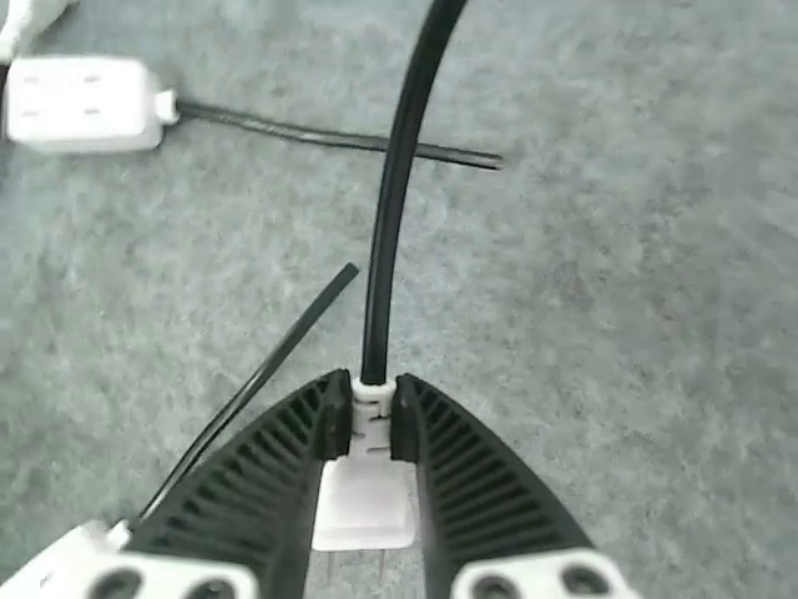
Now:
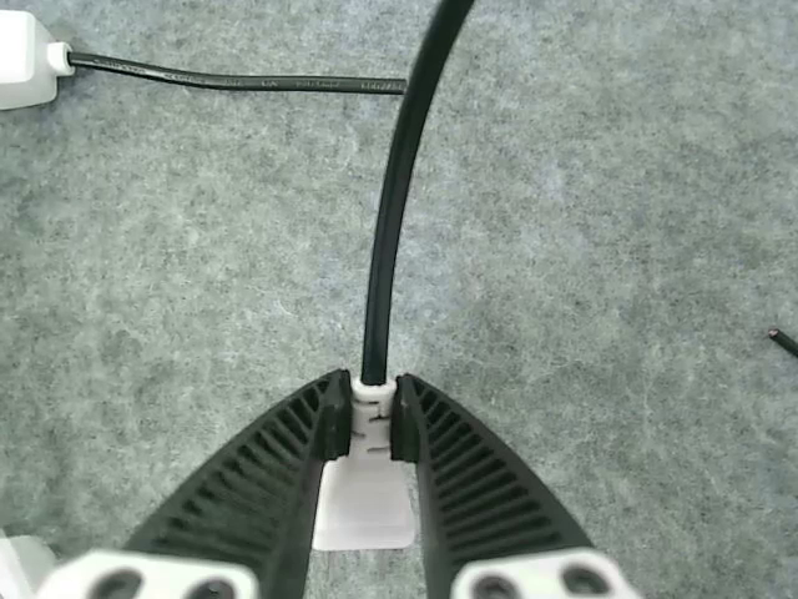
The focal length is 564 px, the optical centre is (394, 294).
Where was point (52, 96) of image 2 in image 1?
[158, 142]
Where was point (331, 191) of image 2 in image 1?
[417, 250]
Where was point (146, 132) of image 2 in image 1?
[246, 183]
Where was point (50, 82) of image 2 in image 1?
[157, 130]
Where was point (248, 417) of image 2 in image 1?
hidden
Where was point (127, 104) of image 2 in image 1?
[228, 153]
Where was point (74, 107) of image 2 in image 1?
[178, 153]
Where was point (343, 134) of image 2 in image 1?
[432, 195]
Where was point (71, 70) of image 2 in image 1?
[177, 118]
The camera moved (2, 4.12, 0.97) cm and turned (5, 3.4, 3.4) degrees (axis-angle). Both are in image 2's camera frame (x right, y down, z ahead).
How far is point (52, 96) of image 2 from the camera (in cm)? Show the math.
Same point in image 1: (158, 142)
Lens distortion: small
Corrected for the turn = (158, 142) rotated by (-5, -3.4, -3.4) degrees = (115, 206)
Parallax in y = 206 - 96 = 110 px
Pixels from centre = 206 - 294 = -88 px
Depth = (focal length * move down - pixels from centre * move ahead) / parallax = (564 * 4.12 - (-88) * 0.97) / 110 = (2323.68 - (-85.36)) / 110 = 2409.04 / 110 = 21.9 cm
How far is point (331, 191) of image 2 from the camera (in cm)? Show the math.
Same point in image 1: (417, 250)
Lens distortion: small
Corrected for the turn = (417, 250) rotated by (-5, -3.4, -3.4) degrees = (382, 299)
Parallax in y = 299 - 191 = 108 px
Pixels from centre = 299 - 294 = 5 px
Depth = (focal length * move down - pixels from centre * move ahead) / parallax = (564 * 4.12 - 5 * 0.97) / 108 = (2323.68 - 4.85) / 108 = 2318.83 / 108 = 21.5 cm
